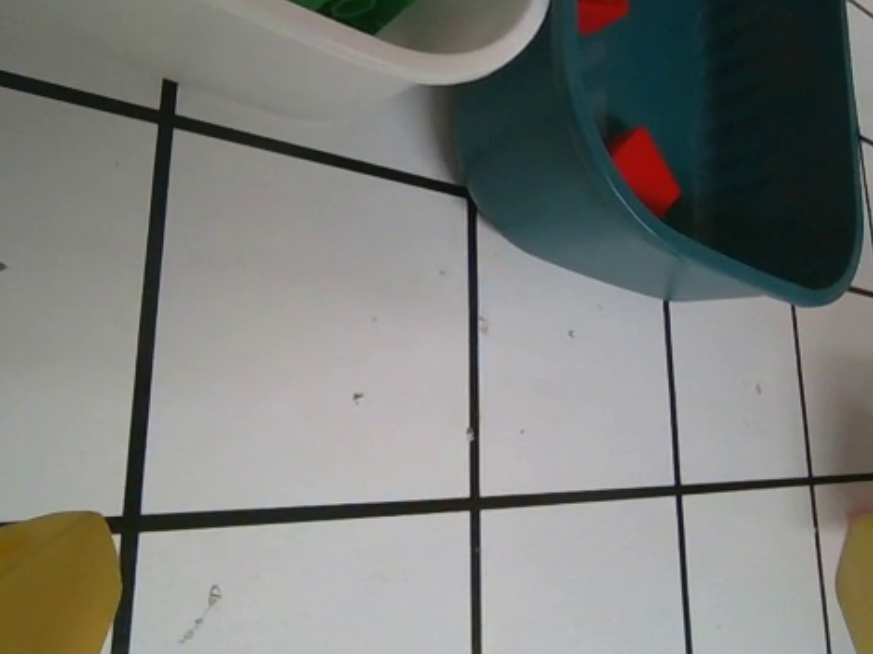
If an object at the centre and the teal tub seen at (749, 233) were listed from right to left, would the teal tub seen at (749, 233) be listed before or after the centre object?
before
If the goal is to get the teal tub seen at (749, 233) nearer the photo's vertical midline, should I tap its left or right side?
right
